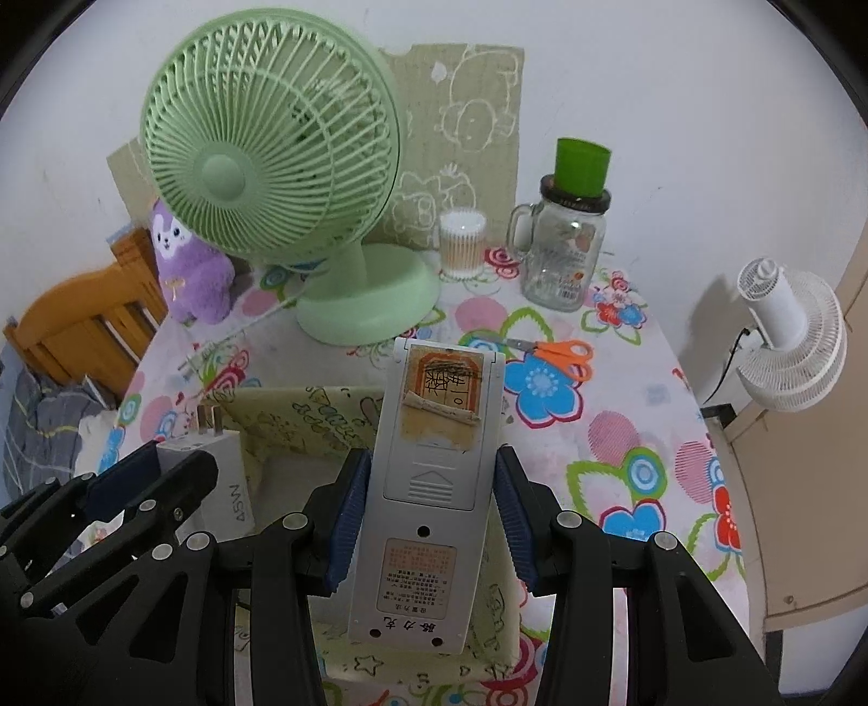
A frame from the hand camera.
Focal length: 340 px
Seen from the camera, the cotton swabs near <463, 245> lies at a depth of 36.4 centimeters.
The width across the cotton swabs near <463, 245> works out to 5.5 centimeters.
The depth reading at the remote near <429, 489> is 10.9 centimeters.
